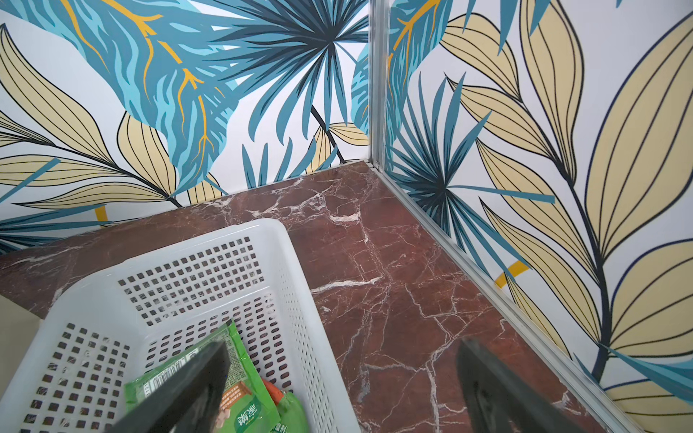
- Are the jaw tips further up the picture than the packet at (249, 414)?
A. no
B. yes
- B
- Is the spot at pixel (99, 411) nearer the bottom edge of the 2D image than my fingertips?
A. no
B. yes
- B
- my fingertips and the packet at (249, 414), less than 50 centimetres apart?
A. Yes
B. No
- A
